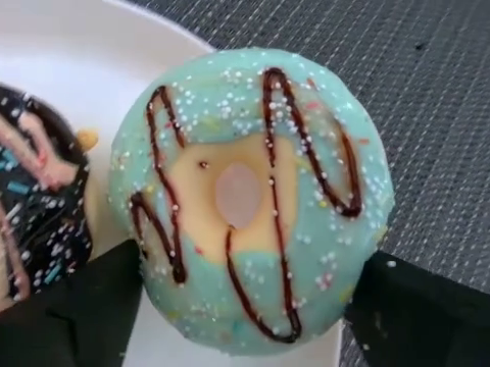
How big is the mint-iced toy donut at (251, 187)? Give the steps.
Actual size ≈ 7.6 cm
Edges: (198, 59), (314, 335)
Size in pixels = √((314 − 198)² + (335 − 59)²) = 299 px
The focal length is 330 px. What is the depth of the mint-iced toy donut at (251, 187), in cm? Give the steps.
Distance from the camera = focal length × actual size / size in pixels = 330 × 7.6 / 299 = 8.4 cm
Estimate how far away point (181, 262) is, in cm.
8.0
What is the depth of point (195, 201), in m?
0.082
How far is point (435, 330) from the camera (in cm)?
6.2
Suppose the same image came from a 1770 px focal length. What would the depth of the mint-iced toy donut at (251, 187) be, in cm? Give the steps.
Distance from the camera = focal length × actual size / size in pixels = 1770 × 7.6 / 299 = 45.0 cm
